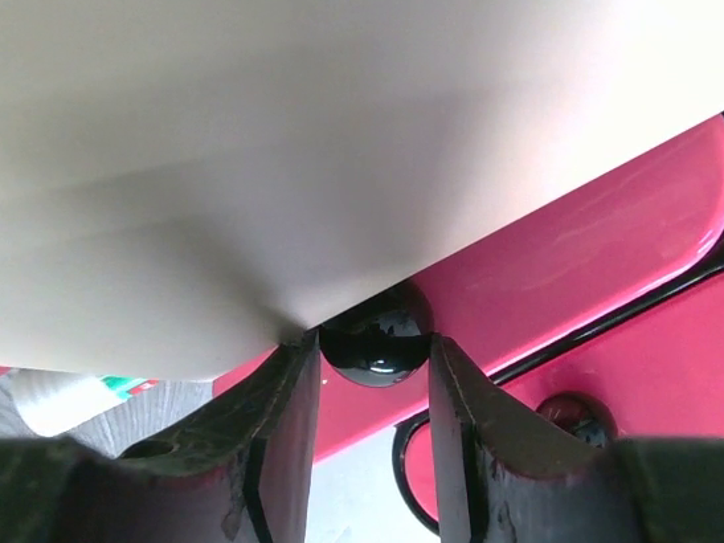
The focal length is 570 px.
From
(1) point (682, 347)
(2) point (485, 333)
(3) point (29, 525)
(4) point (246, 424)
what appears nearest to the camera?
(3) point (29, 525)

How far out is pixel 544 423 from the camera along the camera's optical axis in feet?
0.277

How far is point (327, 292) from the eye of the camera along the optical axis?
0.114 m

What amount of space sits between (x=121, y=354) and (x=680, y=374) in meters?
0.165

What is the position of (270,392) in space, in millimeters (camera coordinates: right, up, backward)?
(-16, -21, -99)

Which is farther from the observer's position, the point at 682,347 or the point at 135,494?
the point at 682,347

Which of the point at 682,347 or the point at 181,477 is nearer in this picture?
the point at 181,477

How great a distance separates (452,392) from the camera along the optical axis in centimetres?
10.4

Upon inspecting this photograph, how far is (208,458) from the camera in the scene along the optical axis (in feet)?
0.217

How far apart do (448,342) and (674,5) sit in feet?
0.258

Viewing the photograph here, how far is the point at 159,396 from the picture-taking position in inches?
10.68

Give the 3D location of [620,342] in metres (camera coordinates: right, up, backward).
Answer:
(0.086, -0.024, -0.187)

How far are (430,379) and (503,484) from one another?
0.084 meters

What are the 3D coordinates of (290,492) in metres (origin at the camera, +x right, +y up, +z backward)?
(-0.014, -0.042, -0.110)

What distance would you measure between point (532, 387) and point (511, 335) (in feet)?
0.184

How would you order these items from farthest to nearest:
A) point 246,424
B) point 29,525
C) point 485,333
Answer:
point 485,333, point 246,424, point 29,525

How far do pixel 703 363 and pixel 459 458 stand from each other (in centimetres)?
12.2

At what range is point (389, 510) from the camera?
0.502 meters

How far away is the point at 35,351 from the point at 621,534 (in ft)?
0.278

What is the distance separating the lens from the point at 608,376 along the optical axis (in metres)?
0.190

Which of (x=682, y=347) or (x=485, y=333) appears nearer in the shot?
(x=485, y=333)

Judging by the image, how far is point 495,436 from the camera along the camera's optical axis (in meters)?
0.078

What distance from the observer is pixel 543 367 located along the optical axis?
198 mm
